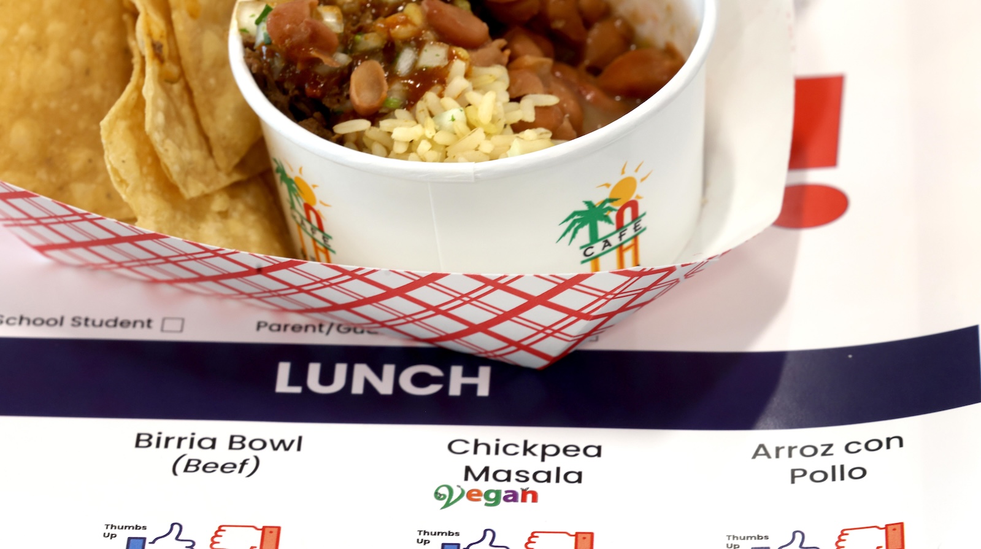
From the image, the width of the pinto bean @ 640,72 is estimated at 1 cm.
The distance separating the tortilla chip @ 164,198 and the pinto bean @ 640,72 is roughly 10 cm.
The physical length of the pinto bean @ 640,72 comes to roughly 2 cm.
